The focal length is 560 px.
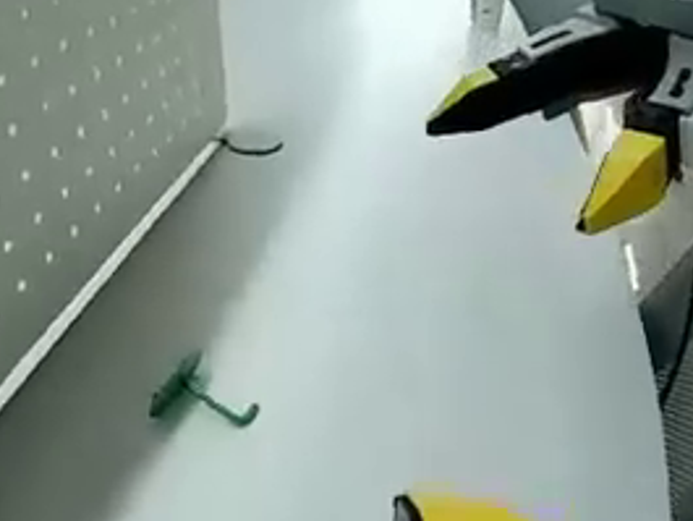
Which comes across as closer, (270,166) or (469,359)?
(469,359)

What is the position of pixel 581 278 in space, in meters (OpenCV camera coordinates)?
(0.170, 0.013, 0.370)

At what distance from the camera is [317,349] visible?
0.303 meters

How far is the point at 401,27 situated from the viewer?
0.865 metres

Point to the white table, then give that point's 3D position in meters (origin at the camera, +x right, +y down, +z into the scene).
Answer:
(383, 263), at (0.025, 0.002, 0.368)

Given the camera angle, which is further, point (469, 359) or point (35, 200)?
point (469, 359)

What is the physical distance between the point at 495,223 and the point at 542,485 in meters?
0.217

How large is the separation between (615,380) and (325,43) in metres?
0.630

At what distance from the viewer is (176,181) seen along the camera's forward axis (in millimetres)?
426

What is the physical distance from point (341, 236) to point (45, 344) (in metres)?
0.209

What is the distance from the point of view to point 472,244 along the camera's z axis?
1.283ft

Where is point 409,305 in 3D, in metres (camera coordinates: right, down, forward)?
(0.039, 0.027, 0.338)

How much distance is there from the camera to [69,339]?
0.287 meters

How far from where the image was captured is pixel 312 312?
32.6 centimetres

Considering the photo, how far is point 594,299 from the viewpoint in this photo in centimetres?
35.4

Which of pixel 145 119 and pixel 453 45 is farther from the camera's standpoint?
pixel 453 45

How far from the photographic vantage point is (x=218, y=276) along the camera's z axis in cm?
34.5

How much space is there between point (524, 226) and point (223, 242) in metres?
0.228

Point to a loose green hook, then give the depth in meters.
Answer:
(194,386), 0.268 meters
